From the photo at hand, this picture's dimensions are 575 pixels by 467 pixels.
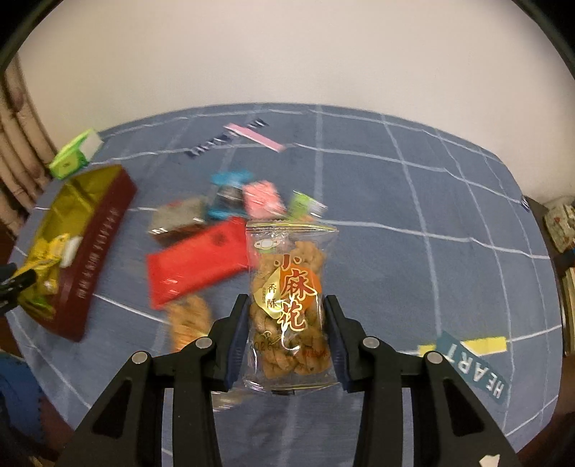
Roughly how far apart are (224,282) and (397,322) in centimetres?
15.8

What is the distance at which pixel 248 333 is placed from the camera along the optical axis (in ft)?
0.335

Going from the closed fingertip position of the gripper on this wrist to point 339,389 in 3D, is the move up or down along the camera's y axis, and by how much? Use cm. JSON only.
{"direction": "down", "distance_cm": 7.6}

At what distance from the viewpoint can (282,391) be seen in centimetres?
9.3

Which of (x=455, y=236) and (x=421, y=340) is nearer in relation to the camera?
(x=421, y=340)

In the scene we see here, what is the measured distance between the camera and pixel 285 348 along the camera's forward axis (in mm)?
96

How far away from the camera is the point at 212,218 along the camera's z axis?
226 millimetres

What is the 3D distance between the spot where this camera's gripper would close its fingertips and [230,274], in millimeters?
78

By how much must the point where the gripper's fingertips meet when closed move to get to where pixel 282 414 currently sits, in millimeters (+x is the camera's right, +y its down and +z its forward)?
(-4, 92, 1)

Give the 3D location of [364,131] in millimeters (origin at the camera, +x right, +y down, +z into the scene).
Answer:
(131, -188, 320)

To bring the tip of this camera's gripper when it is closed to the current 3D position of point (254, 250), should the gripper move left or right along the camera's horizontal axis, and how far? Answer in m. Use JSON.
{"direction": "left", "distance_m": 0.019}

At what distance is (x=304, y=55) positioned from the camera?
29.7 cm

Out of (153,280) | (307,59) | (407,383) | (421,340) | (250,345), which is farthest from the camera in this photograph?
(307,59)

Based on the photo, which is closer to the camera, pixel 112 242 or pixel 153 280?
pixel 153 280

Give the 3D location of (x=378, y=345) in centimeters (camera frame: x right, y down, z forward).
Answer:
(3.5, 3.8, 7.2)

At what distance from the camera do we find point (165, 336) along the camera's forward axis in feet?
0.541

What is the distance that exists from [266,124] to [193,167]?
144 millimetres

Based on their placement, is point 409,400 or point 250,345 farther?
point 409,400

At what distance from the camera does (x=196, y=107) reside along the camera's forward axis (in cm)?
40.4

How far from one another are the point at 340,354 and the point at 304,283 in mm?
42

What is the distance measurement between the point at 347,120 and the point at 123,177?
0.369 metres

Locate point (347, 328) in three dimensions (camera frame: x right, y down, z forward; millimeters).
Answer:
(25, 35, 84)

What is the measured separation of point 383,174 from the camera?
263 millimetres

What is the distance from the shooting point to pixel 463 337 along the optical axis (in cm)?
14.9

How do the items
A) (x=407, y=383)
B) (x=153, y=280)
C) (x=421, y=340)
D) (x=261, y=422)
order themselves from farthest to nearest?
(x=153, y=280) → (x=421, y=340) → (x=261, y=422) → (x=407, y=383)

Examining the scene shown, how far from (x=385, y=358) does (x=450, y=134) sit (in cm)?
50.9

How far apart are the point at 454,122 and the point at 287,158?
1.280 ft
